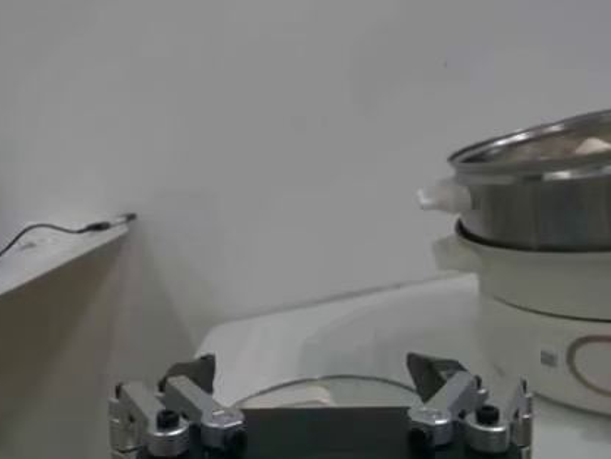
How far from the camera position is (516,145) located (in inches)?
22.24

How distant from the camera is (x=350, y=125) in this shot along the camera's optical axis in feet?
2.48

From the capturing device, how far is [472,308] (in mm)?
659

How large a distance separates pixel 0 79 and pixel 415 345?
779 millimetres

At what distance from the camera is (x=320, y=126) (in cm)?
76.0

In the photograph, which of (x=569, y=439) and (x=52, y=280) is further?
(x=52, y=280)

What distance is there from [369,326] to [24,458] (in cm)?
78.7

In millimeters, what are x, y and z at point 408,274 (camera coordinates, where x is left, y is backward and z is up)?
(-168, -797, -75)

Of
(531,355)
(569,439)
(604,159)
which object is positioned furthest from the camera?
(531,355)

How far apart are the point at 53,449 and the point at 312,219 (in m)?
0.70

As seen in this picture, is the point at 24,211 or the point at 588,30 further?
the point at 24,211

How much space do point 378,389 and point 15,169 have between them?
713mm

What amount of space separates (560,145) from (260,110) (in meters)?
0.42

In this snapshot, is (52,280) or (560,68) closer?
(560,68)

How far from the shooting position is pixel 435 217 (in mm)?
774

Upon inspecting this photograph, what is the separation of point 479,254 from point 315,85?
1.380ft

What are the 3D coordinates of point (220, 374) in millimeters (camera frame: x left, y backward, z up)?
(114, -634, -194)

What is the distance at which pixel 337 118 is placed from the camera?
0.76 m

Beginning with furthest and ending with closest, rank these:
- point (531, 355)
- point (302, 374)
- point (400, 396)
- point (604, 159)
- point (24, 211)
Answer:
1. point (24, 211)
2. point (302, 374)
3. point (400, 396)
4. point (531, 355)
5. point (604, 159)

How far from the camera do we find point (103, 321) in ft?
2.82

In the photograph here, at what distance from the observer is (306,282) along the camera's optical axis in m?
0.81

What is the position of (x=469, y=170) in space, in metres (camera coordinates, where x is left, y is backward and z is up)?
(-0.141, -0.421, 0.050)

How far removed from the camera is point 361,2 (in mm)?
719
